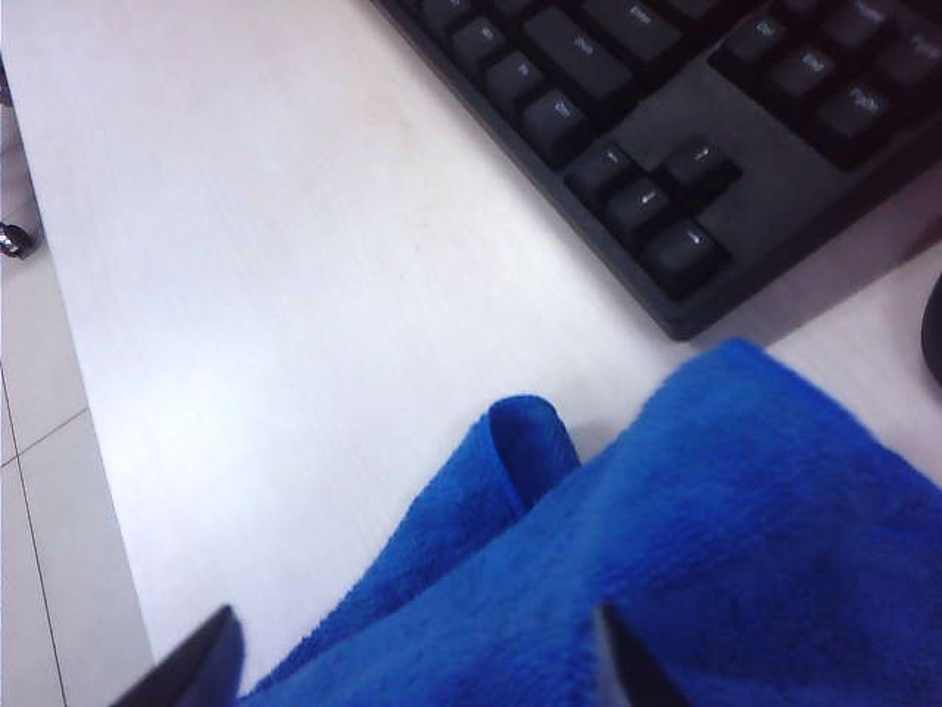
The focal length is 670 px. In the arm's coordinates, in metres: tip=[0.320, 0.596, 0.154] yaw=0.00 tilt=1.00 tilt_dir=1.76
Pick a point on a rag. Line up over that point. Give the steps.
Rag: at (708, 545)
Going straight down, the gripper lands at: (560, 635)
Error right in the picture: about 0.041 m
Error up in the picture: about 0.014 m
Picture right, in the arm's axes = (cos(yaw), sin(yaw)) = (cos(0.00), sin(0.00)) = (1.000, 0.000)
Picture up, in the arm's axes = (-sin(yaw), cos(yaw)) = (0.000, 1.000)
Move = error right * picture right + error up * picture up = 0.041 * (1.000, 0.000) + 0.014 * (0.000, 1.000) = (0.041, 0.014) m
Goal = tip + move = (0.320, 0.596) + (0.041, 0.014) = (0.361, 0.610) m
Length of the move = sqrt(0.041^2 + 0.014^2) = 0.043 m
Lined up to begin with (within 0.02 m)? 0.043 >= 0.02, so no
